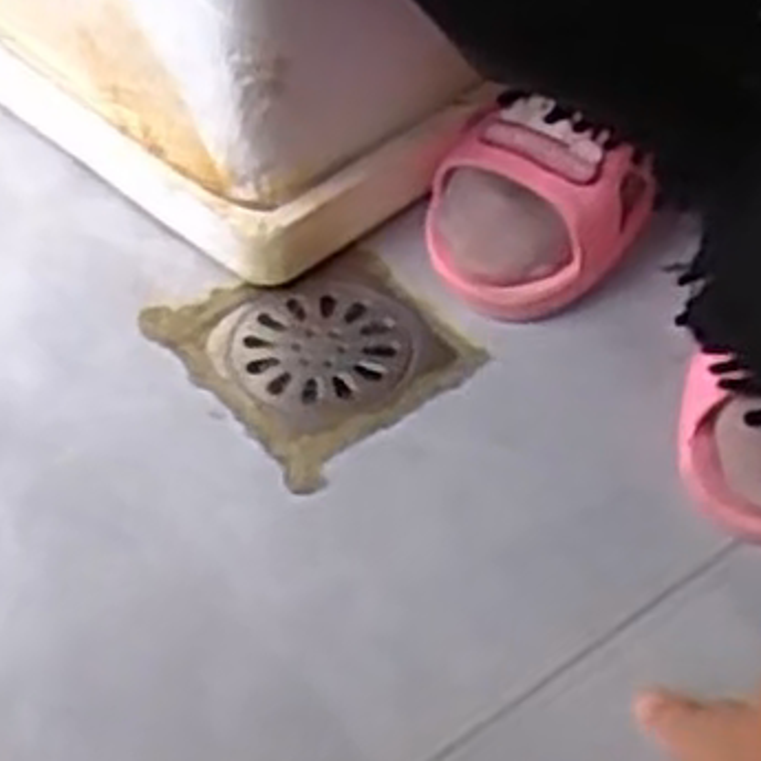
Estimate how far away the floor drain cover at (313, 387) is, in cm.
66.4
